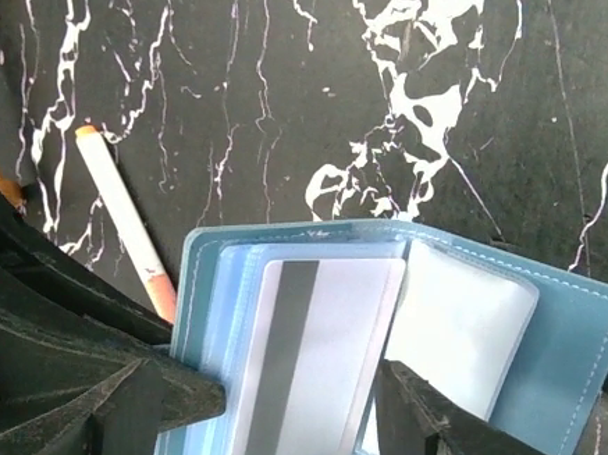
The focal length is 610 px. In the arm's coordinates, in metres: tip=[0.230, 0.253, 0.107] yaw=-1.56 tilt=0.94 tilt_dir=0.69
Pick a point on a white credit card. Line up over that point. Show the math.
White credit card: at (326, 298)
Going straight down, the gripper lands at: (405, 323)
Offset right in the picture ≈ -0.013 m
Offset up in the picture ≈ 0.011 m
Picture right, in the arm's axes = (cos(yaw), sin(yaw)) = (cos(-1.56), sin(-1.56)) = (0.011, -1.000)
Picture up, in the arm's axes = (-sin(yaw), cos(yaw)) = (1.000, 0.011)
Move = offset right × picture right + offset up × picture up = -0.013 × (0.011, -1.000) + 0.011 × (1.000, 0.011) = (0.011, 0.013) m
Goal = tip + move = (0.230, 0.253) + (0.011, 0.013) = (0.241, 0.266) m
Length of the move = √(0.011² + 0.013²) = 0.017 m
Lined up already (within 0.02 m)? 0.017 < 0.02, so yes
